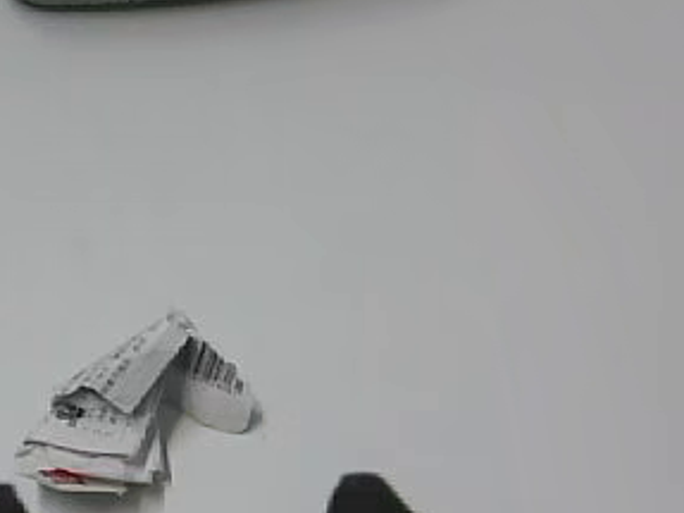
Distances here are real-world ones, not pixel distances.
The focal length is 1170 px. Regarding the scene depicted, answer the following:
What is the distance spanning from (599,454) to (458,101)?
0.160 metres

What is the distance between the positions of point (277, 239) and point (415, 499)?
112mm

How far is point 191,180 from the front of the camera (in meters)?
0.438

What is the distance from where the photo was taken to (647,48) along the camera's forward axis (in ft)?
1.584

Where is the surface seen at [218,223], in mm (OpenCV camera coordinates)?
(-45, -12, 424)

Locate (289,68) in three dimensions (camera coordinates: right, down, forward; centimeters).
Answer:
(-2.2, -7.6, 47.8)

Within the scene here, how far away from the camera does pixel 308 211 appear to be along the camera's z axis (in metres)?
0.427

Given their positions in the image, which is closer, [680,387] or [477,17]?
[680,387]

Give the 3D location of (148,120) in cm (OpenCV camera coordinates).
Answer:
(-7.6, -5.4, 46.0)

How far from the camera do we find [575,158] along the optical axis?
44.4cm

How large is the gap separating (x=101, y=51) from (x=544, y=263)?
20.5 cm

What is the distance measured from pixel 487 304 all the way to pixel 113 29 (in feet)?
0.680

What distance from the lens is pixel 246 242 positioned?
0.418 m

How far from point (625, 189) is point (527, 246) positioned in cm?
4.4

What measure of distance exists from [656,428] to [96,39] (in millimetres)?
275

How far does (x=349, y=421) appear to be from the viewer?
37.0 centimetres

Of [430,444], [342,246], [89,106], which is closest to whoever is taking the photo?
[430,444]

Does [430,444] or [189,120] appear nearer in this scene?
[430,444]

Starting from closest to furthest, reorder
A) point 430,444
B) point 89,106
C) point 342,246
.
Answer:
point 430,444, point 342,246, point 89,106

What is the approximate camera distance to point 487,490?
1.165ft

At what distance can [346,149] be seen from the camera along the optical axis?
1.468ft

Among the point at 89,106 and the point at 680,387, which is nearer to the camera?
the point at 680,387

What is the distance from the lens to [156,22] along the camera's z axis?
1.637 feet
